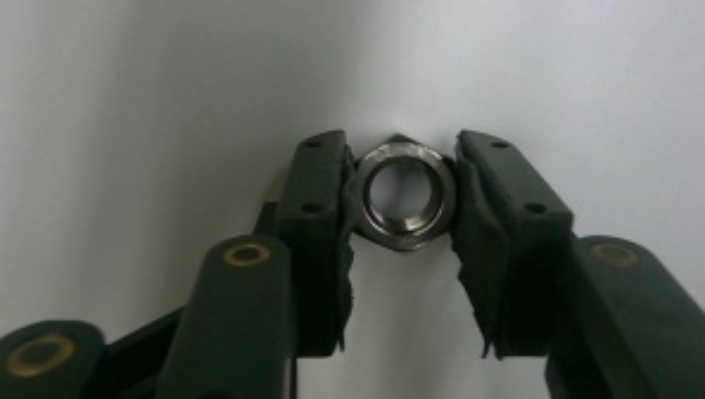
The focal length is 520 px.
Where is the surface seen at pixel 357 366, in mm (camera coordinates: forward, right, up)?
(118, 1, -38)

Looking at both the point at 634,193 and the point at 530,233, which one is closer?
the point at 530,233

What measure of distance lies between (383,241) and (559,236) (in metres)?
0.032

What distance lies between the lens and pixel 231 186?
113 millimetres

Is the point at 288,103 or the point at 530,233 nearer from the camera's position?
the point at 530,233

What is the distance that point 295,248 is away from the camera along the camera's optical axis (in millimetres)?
77

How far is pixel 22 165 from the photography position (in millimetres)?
114

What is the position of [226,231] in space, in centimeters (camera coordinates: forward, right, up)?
(11.4, -2.8, -0.7)

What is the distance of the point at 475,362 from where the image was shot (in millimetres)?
116

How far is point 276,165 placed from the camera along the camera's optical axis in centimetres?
11.2

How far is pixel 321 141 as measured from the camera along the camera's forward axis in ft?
0.340

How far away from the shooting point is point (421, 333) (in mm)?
116

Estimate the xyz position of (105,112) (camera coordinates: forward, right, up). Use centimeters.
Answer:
(11.2, -5.3, 1.9)

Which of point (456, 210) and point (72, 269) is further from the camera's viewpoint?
point (72, 269)

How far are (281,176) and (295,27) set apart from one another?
32mm

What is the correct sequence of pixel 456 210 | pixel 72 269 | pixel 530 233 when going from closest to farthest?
pixel 530 233
pixel 456 210
pixel 72 269

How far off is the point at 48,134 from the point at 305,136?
2.21 inches

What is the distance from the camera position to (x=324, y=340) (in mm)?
81

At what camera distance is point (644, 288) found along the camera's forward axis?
6.5 centimetres

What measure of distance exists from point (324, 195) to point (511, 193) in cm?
2.9

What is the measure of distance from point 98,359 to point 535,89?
0.092 meters

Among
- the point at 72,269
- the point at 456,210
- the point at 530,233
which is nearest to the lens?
the point at 530,233
